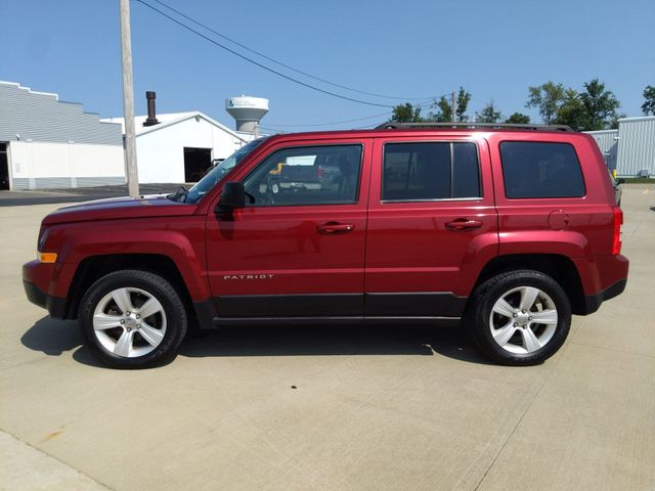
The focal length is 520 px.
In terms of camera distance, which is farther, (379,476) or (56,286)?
(56,286)

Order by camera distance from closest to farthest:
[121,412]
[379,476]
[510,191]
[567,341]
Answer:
[379,476] < [121,412] < [510,191] < [567,341]

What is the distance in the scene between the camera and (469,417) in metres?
3.33

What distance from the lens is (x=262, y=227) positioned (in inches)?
155

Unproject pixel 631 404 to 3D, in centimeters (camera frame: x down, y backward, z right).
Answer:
(107, -351, 205)

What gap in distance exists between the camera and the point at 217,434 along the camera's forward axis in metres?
3.15

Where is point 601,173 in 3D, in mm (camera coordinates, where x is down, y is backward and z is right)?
(-571, -4121, 2165)

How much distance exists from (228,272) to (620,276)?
3097mm

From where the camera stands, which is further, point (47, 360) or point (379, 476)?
point (47, 360)

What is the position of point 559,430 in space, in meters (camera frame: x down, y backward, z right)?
(1.13, -3.19, 1.42)

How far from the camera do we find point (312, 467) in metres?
2.79

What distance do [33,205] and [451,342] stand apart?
21656 mm

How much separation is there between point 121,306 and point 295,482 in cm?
213

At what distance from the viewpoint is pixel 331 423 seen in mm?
3254

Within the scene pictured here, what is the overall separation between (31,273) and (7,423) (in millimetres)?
1298

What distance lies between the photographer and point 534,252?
399cm

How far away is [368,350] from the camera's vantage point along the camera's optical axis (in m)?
4.51

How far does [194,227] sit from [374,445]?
205 centimetres

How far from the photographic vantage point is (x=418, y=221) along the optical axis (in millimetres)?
3939

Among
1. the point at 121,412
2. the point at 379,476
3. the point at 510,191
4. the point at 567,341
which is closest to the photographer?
the point at 379,476

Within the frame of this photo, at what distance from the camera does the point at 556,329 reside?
412cm

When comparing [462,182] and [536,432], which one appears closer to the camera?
[536,432]

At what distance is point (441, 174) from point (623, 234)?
9251mm
